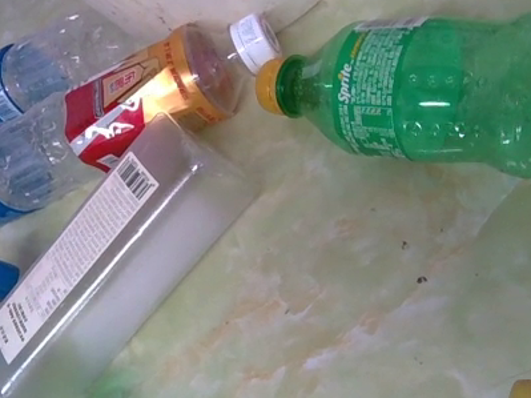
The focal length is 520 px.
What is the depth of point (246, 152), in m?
0.30
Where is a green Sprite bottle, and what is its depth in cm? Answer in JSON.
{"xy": [514, 96], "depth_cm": 17.9}
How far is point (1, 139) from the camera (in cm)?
33.7
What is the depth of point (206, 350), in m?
0.28
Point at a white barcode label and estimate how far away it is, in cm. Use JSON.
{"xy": [129, 185], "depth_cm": 26.3}
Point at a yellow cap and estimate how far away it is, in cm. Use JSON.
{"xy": [265, 81], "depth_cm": 27.1}
